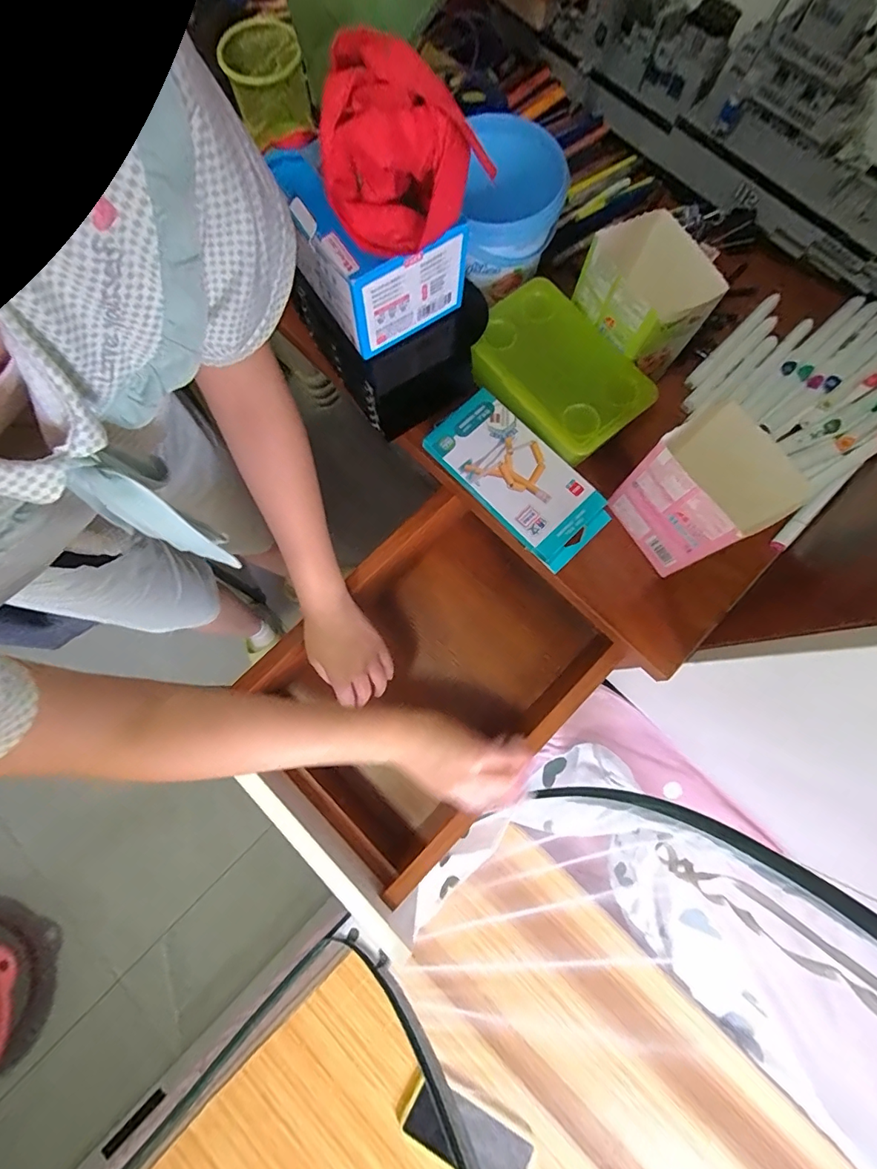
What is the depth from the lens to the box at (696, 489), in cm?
41.1
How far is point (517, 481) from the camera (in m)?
0.443
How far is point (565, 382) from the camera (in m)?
0.421
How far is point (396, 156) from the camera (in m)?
0.277
